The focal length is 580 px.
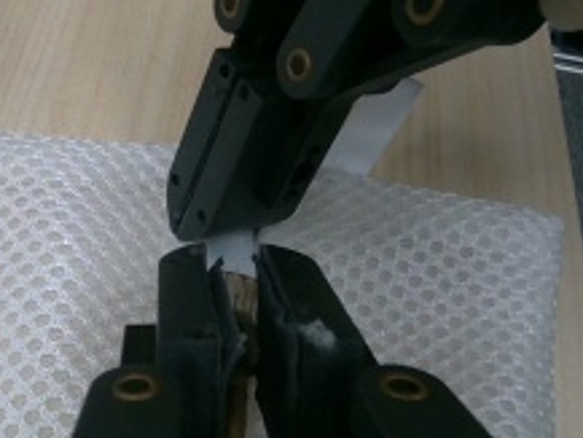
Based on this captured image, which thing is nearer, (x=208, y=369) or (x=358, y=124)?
(x=208, y=369)

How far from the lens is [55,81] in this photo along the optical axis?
0.469ft

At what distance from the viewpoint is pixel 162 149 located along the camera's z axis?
132 millimetres

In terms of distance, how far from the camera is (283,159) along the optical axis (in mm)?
107

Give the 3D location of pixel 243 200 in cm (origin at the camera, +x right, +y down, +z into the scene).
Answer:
(-0.8, -0.3, 9.8)

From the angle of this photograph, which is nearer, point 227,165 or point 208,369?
point 208,369

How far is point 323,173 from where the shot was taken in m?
0.137

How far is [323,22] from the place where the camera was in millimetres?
85

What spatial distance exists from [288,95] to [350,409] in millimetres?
48

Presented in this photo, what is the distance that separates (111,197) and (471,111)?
0.101 m

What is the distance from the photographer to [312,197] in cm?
13.3

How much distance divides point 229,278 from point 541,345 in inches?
2.67

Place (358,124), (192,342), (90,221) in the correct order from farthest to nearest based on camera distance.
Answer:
(358,124) > (90,221) > (192,342)

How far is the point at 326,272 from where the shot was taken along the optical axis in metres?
0.125

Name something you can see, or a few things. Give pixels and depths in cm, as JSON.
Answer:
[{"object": "narrow white strip", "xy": [374, 133], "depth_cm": 14.2}]

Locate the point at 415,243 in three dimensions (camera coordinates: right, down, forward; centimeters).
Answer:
(2.5, 0.5, 13.0)

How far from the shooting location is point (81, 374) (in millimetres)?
104
